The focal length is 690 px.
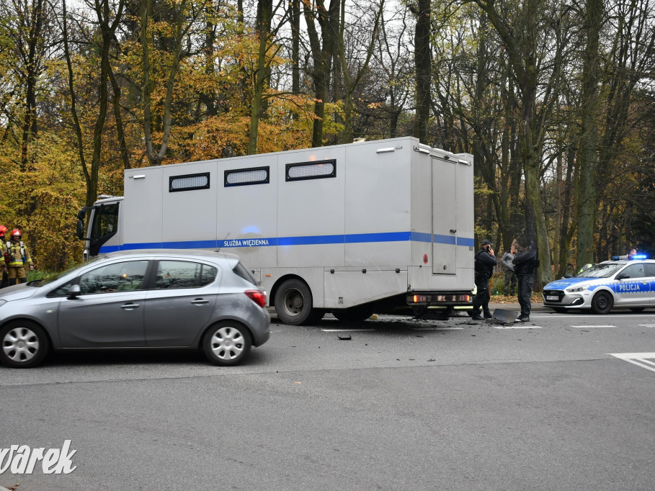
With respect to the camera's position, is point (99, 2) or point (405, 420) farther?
point (99, 2)

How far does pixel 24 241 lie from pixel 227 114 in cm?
965

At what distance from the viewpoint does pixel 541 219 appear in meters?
25.3

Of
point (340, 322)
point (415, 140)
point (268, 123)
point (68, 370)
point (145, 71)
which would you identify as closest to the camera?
point (68, 370)

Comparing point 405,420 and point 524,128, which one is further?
point 524,128

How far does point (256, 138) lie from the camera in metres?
22.0

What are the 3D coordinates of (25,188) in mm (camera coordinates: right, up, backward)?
(-11449, 2171, -26139)

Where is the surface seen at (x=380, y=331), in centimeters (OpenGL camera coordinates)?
(100, -162, -1295)

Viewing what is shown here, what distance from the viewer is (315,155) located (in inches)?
509

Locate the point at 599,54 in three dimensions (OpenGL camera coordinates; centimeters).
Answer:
(1051, 740, -2661)

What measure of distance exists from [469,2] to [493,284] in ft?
39.4

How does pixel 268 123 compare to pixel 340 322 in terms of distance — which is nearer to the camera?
pixel 340 322

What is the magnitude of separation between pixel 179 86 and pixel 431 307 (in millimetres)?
17459

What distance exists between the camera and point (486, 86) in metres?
32.2

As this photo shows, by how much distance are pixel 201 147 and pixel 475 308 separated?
42.1 feet

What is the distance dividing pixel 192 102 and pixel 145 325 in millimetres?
20746

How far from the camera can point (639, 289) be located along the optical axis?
18353 millimetres

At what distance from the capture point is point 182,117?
2750 cm

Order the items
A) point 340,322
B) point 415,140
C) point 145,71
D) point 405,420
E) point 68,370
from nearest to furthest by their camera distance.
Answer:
point 405,420 < point 68,370 < point 415,140 < point 340,322 < point 145,71

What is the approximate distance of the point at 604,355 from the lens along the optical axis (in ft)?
33.6

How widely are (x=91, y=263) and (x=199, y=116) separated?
1991cm

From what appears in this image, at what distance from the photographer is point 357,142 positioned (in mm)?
12421

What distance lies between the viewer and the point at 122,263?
8.69m
